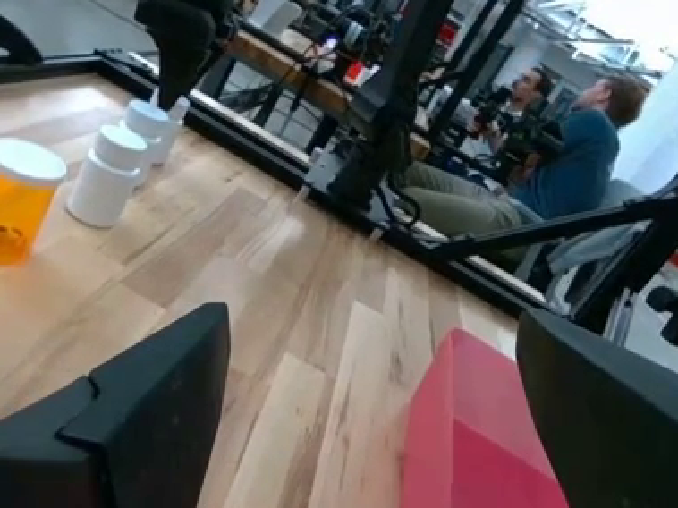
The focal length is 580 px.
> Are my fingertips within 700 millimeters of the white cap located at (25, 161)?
Yes.
